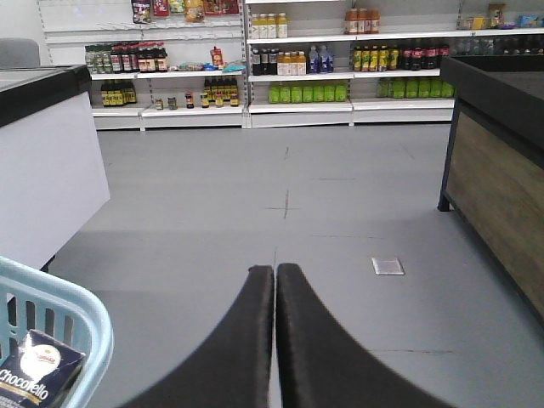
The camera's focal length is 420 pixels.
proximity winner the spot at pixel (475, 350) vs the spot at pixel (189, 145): spot at pixel (475, 350)
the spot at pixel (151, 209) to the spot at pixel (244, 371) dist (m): 2.34
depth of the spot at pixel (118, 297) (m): 1.63
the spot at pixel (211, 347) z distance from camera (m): 0.08
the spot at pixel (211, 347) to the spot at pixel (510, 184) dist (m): 1.61
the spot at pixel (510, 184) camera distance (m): 1.45
